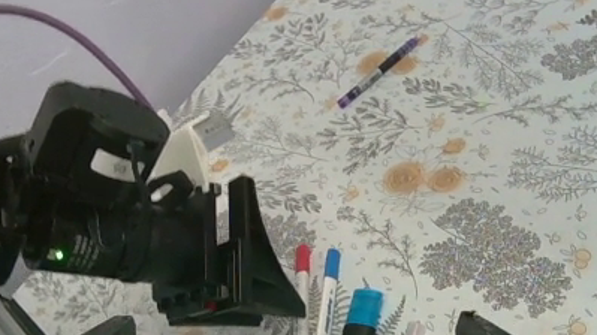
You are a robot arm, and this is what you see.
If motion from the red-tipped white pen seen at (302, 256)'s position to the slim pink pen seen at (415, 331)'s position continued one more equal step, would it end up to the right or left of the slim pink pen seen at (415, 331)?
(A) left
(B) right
(B)
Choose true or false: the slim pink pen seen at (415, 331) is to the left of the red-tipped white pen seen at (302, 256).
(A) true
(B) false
(B)
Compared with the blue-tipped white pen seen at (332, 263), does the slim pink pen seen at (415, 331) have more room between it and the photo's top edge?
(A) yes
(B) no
(A)
